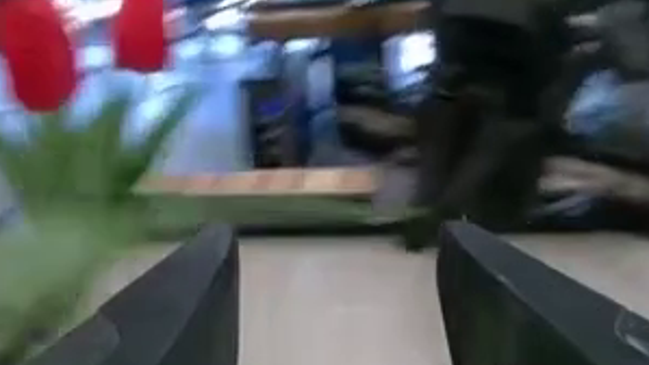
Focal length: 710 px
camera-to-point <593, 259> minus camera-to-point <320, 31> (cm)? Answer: roughly -125.9cm
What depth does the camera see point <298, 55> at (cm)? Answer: roughly 216.9cm
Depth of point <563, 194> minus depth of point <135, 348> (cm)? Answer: roughly 69.6cm
